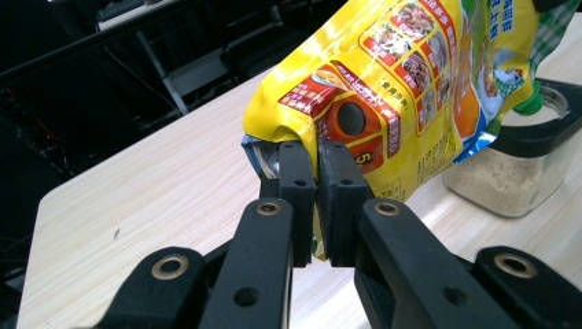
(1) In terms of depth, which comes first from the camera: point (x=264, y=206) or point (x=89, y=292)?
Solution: point (x=264, y=206)
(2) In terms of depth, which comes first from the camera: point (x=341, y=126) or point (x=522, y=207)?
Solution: point (x=341, y=126)
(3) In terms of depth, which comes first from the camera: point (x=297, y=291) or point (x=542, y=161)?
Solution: point (x=542, y=161)
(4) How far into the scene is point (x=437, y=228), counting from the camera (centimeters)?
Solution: about 24.7 cm
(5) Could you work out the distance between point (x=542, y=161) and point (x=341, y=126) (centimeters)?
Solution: about 16.3 cm
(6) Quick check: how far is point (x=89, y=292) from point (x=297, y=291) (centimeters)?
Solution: about 22.2 cm
